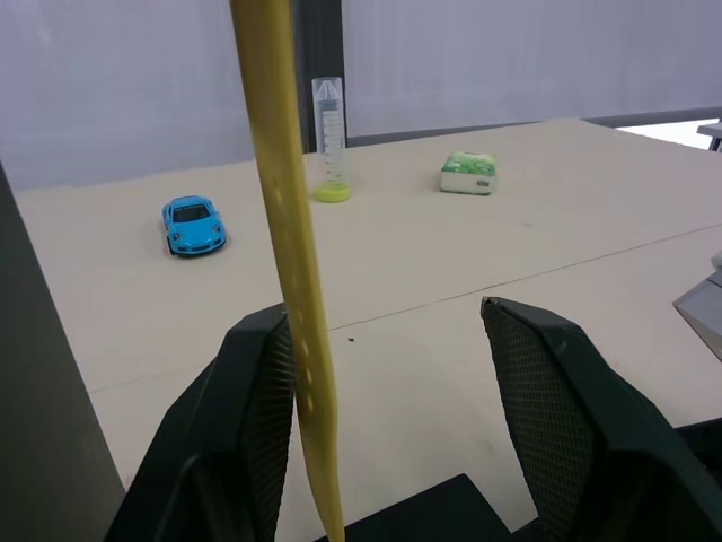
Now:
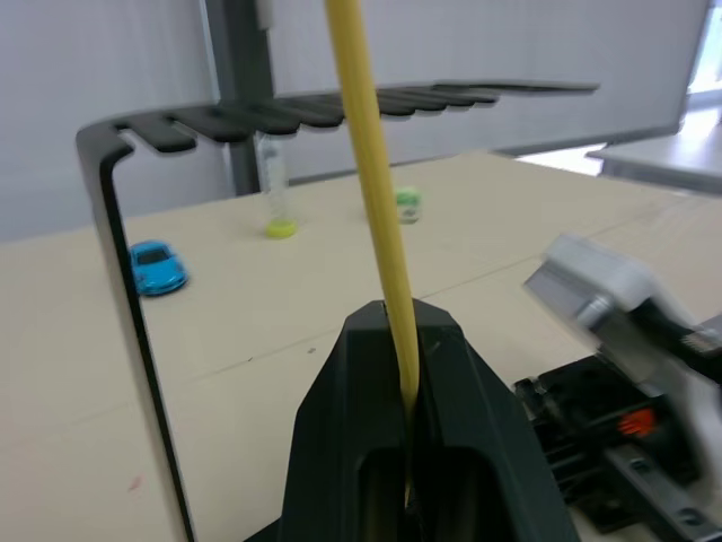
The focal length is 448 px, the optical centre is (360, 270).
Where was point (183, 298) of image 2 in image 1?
[219, 262]
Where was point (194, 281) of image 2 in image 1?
[234, 244]
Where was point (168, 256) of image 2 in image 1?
[208, 215]
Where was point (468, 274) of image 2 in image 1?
[549, 263]
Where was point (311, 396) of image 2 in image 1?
on the gripper
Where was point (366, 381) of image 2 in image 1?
on the gripper
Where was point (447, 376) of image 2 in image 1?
on the gripper
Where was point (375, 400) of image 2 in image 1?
on the gripper
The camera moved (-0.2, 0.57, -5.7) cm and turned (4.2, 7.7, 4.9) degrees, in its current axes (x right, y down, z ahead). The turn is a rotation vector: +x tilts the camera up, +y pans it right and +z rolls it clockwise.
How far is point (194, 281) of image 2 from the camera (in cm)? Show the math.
In image 1: (234, 244)
Lens distortion: small
Without the rotation = (234, 244) rotated by (-4.2, -7.7, -4.9) degrees = (166, 290)
Parallax in x = 166 − 194 = -28 px
Pixels from centre = 166 − 360 = -194 px
Depth = (focal length × move right − pixels from centre × move ahead) ÷ parallax = (448 × (-0.2) − (-194) × (-5.7)) ÷ (-28) = (-89.6 − 1105.8) ÷ (-28) = -1195.4 ÷ (-28) = 42.7 cm
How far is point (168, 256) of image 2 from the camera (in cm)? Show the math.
In image 1: (208, 215)
Lens distortion: small
Without the rotation = (208, 215) rotated by (-4.2, -7.7, -4.9) degrees = (135, 262)
Parallax in x = 135 − 168 = -33 px
Pixels from centre = 135 − 360 = -225 px
Depth = (focal length × move right − pixels from centre × move ahead) ÷ parallax = (448 × (-0.2) − (-225) × (-5.7)) ÷ (-33) = (-89.6 − 1282.5) ÷ (-33) = -1372.1 ÷ (-33) = 41.6 cm
